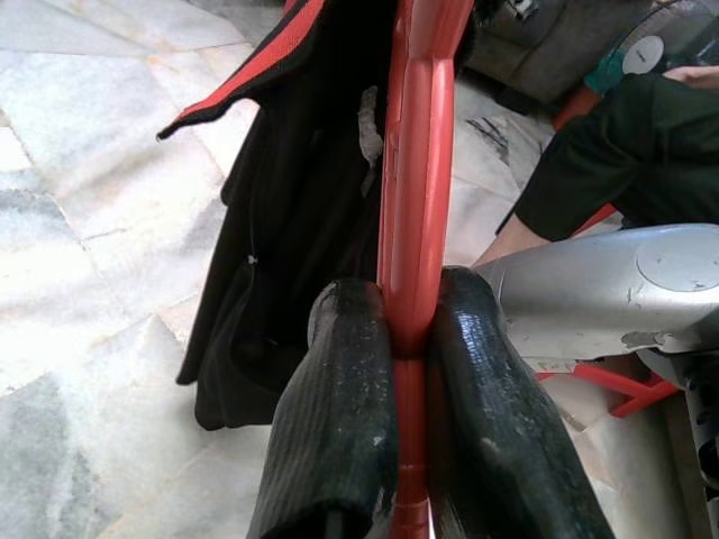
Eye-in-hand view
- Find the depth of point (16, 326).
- The depth is 73.3 cm.
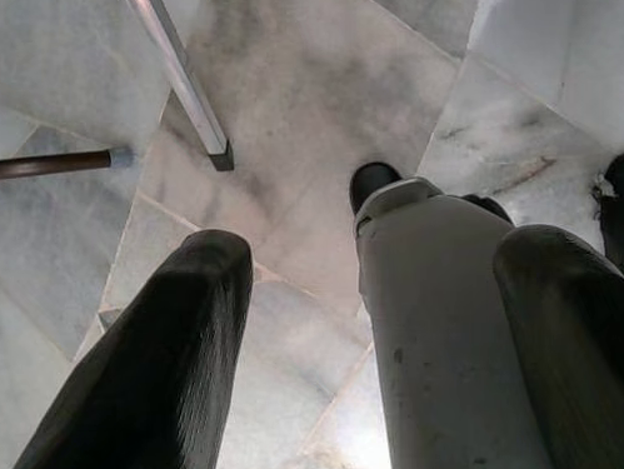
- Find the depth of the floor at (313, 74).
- The depth is 58.5 cm.
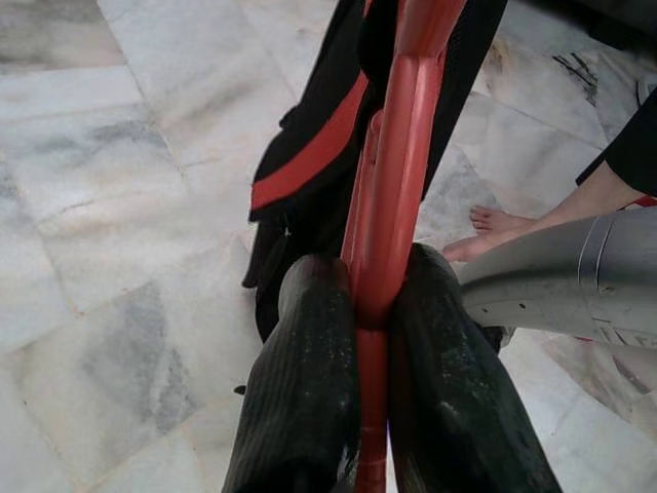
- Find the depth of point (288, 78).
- The depth is 102.6 cm.
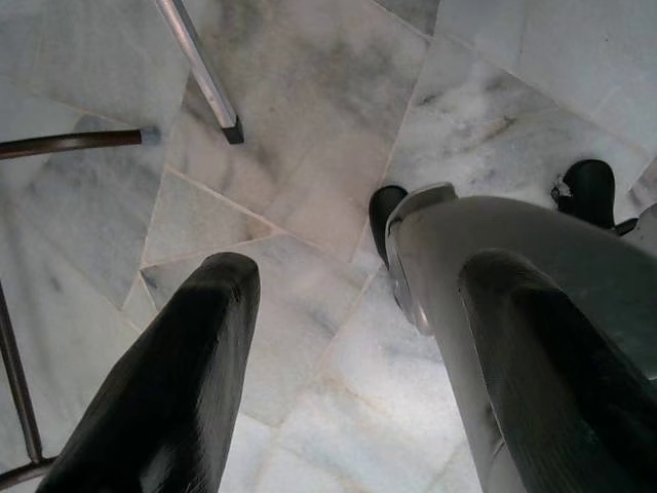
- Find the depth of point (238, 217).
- The depth is 61.5 cm.
